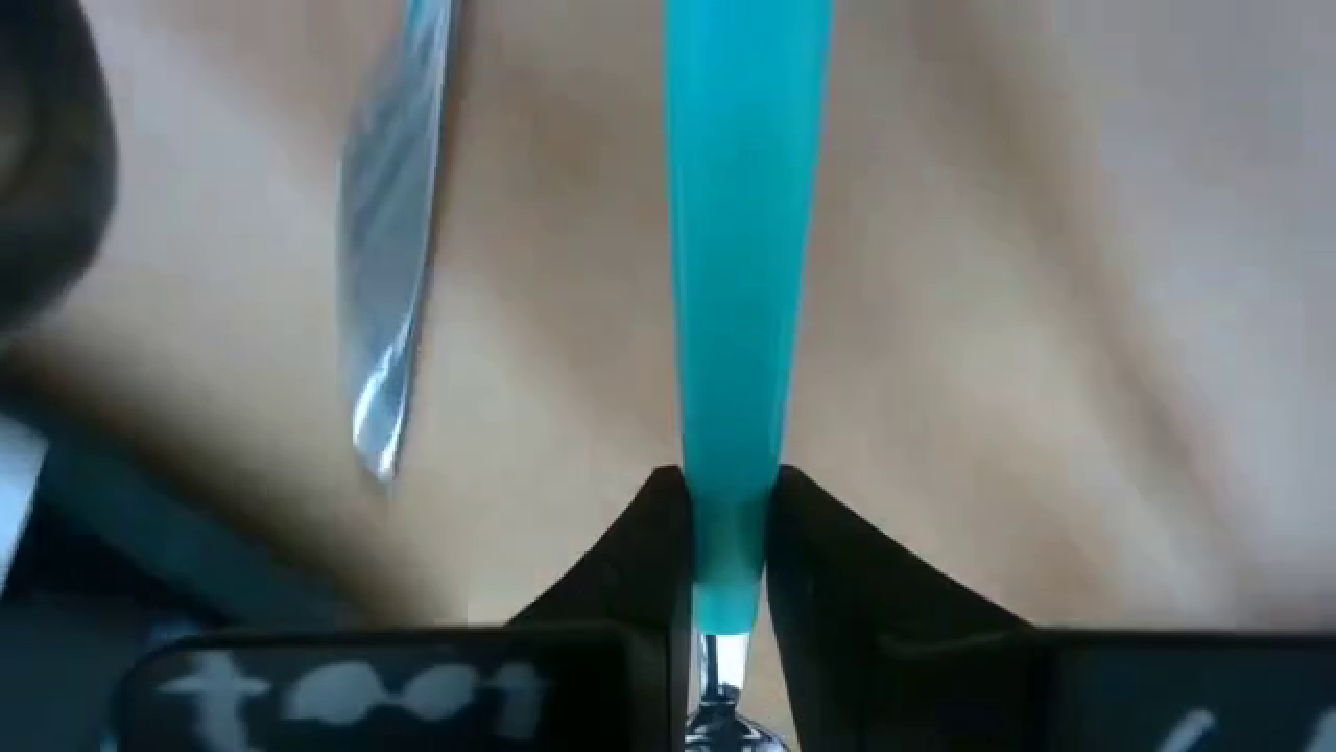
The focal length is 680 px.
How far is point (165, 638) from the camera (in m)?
0.20
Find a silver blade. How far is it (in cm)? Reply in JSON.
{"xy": [393, 230], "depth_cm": 13.2}
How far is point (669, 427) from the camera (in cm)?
15.4
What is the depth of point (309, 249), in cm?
13.5
